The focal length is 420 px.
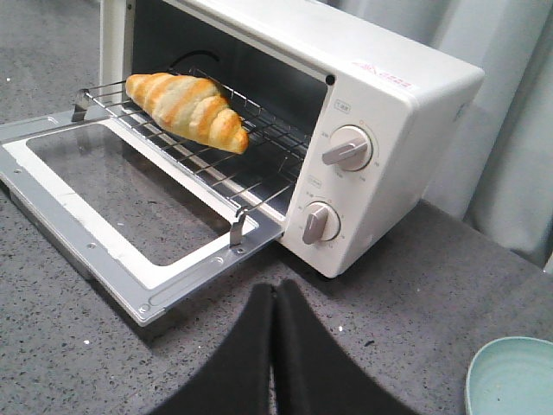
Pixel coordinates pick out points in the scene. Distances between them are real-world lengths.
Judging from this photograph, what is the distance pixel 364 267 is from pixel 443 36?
0.328 metres

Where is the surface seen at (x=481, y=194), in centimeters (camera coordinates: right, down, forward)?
(28.8, -0.5, 60.9)

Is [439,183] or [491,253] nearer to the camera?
[491,253]

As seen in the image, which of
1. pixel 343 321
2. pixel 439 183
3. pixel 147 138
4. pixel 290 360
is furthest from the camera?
pixel 439 183

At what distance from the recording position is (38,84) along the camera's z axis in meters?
0.610

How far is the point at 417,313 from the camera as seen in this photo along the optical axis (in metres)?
0.424

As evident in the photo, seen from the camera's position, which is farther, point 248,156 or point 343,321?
point 248,156

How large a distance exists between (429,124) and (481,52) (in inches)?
9.58

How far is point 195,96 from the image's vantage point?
41.4 cm

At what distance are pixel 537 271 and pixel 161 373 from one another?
473 mm

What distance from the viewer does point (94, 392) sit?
284 mm

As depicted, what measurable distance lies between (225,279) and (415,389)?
18.7cm

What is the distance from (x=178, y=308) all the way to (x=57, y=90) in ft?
1.393

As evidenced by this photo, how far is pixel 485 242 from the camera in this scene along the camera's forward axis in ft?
1.847

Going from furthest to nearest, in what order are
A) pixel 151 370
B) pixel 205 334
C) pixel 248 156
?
pixel 248 156
pixel 205 334
pixel 151 370

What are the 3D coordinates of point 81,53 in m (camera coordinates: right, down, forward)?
(-0.343, -0.251, 0.738)

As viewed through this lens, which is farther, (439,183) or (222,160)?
(439,183)

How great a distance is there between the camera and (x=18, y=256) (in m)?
0.358

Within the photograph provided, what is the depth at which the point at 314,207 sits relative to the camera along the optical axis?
1.208ft

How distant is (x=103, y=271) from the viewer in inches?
12.77

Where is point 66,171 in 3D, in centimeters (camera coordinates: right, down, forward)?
(-23.2, -2.9, 46.3)

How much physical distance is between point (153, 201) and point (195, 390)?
41.4cm

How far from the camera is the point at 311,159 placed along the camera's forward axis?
361 mm
